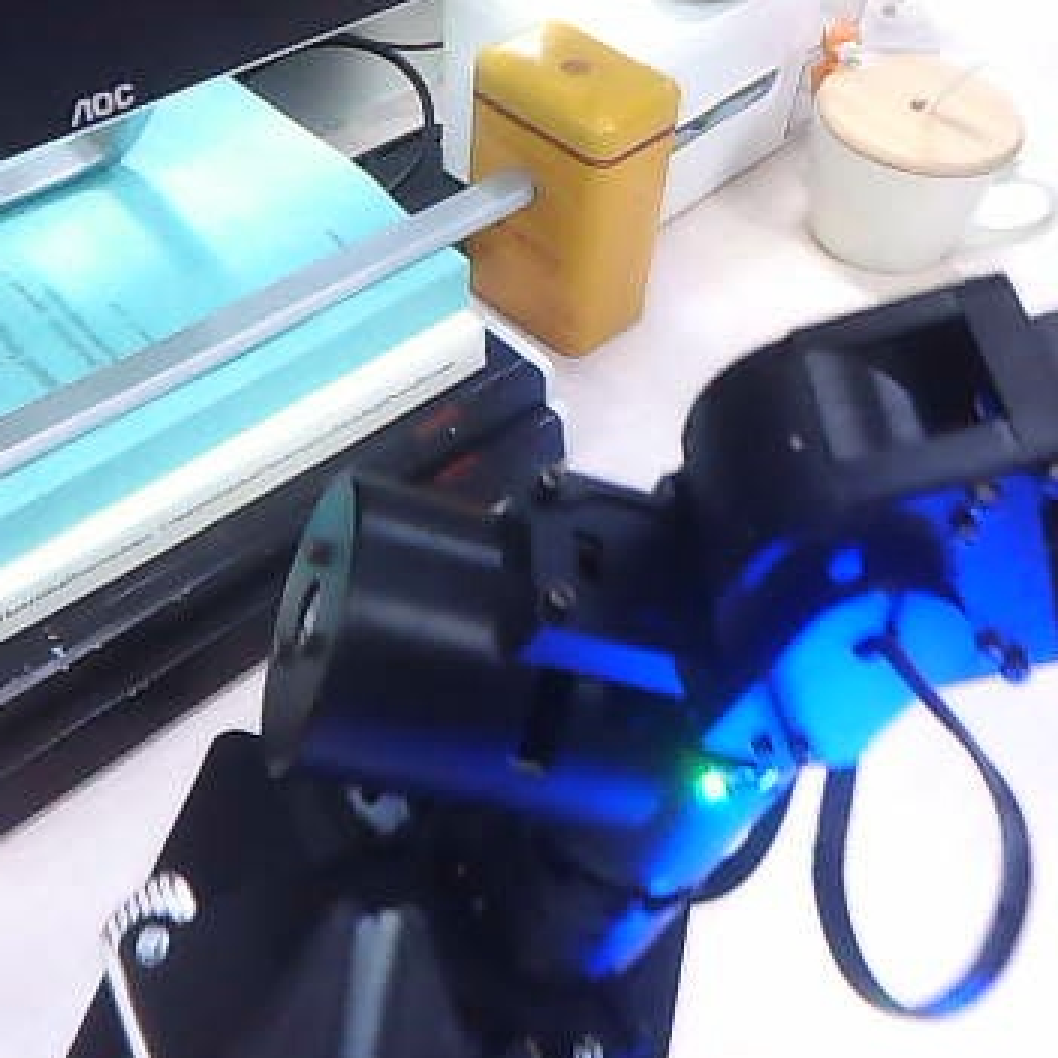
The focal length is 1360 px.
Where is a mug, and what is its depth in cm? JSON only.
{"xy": [914, 140], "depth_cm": 68.2}
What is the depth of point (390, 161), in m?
0.739
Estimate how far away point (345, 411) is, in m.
0.539
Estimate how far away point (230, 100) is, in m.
0.627
